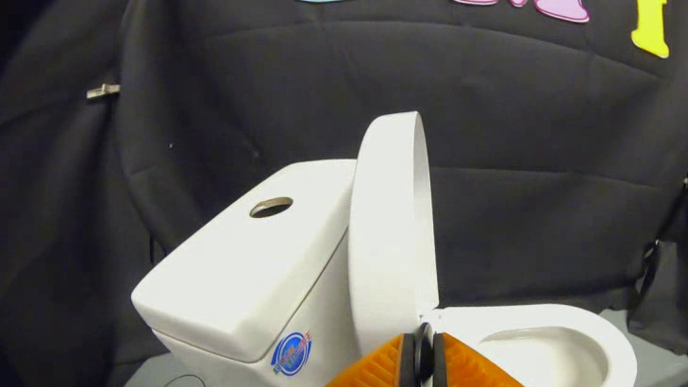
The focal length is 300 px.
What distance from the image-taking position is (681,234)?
57.9 cm

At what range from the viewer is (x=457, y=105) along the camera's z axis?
0.649m

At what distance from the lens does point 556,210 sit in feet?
2.313

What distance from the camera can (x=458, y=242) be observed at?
804 millimetres

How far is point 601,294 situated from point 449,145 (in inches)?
43.01

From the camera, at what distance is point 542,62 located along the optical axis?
1.799 feet

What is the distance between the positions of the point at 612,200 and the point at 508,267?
418 millimetres

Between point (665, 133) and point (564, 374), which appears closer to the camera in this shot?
point (564, 374)

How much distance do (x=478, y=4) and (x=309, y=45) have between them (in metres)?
0.416

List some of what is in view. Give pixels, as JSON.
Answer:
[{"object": "tank", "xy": [245, 265]}]

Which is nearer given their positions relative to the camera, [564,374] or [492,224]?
[564,374]

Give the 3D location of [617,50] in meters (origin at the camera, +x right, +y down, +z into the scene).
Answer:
(0.667, -0.465, 0.456)

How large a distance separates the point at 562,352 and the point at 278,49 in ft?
3.420

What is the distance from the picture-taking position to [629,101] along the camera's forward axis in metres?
0.509

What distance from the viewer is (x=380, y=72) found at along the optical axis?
25.68 inches

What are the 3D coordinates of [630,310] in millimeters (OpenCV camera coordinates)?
(1318, 650, 844)

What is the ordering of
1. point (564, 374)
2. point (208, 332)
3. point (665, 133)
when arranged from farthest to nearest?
point (665, 133), point (564, 374), point (208, 332)

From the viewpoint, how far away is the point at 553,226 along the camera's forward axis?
72.7 centimetres
